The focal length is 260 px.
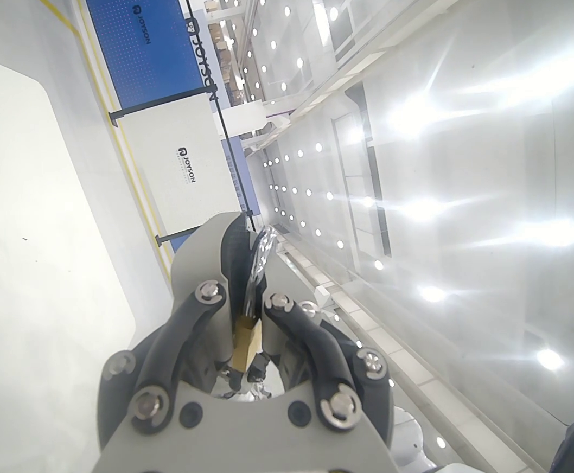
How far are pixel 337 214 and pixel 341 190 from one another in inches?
32.79

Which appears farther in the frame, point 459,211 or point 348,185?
point 348,185

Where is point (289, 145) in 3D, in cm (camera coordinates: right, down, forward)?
(10.3, -318.3, 916.2)

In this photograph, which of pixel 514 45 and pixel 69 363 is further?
pixel 514 45

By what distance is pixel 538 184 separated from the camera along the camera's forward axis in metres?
3.55

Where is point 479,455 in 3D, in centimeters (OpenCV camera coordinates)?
(378.6, 426.3, 504.2)

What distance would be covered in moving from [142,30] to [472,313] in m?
6.61

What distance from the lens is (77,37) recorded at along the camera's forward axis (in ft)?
7.01

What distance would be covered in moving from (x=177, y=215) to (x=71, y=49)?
6.008 feet

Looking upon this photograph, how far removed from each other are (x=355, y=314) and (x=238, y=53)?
31.324 ft

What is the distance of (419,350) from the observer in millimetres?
6762

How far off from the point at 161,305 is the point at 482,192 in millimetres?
4871

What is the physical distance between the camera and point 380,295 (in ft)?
24.89

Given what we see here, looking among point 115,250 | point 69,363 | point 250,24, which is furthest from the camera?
point 250,24

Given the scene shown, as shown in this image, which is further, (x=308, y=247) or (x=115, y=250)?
(x=308, y=247)

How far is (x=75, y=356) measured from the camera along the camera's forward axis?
0.37 m

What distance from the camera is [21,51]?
4.152 feet

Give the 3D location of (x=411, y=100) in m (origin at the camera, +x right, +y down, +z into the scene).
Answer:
(2.233, -2.440, 4.842)

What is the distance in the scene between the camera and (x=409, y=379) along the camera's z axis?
650.2 cm

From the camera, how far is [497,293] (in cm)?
453.3

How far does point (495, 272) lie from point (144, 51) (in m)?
5.80

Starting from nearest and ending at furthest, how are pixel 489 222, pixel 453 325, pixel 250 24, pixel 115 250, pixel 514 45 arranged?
pixel 115 250, pixel 514 45, pixel 489 222, pixel 453 325, pixel 250 24

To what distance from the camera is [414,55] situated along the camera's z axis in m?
4.48
